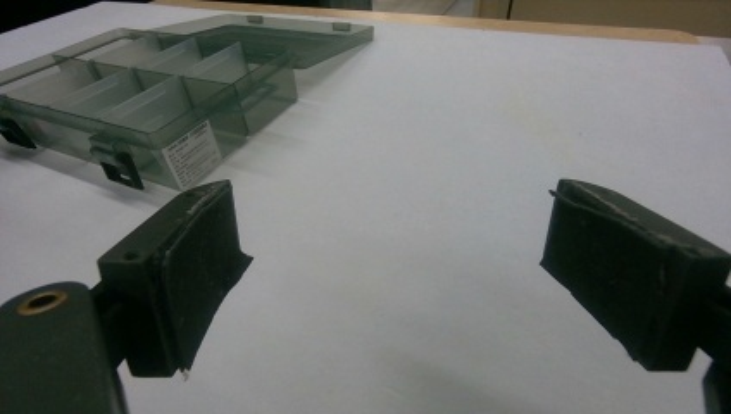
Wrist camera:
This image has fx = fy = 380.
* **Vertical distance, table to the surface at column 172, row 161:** 26 mm
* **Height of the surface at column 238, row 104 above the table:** 30 mm
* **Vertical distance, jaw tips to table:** 57 mm
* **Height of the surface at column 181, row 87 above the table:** 36 mm
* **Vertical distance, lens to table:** 139 mm
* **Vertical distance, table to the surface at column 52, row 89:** 35 mm
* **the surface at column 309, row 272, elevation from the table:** 0 mm
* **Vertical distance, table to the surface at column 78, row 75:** 36 mm
